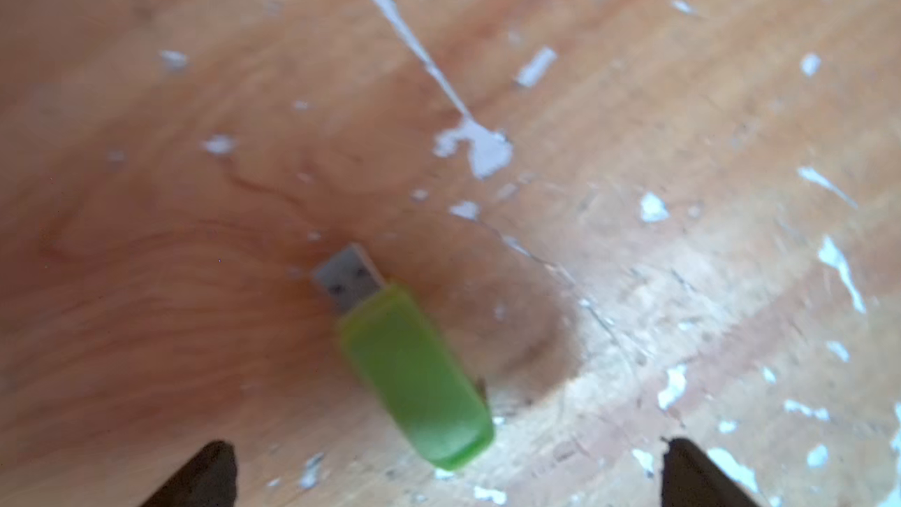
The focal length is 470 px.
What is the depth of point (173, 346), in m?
0.103
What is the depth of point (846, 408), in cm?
12.7
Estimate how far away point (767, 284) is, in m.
0.119
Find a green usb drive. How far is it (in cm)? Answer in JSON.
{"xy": [409, 374], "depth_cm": 9.8}
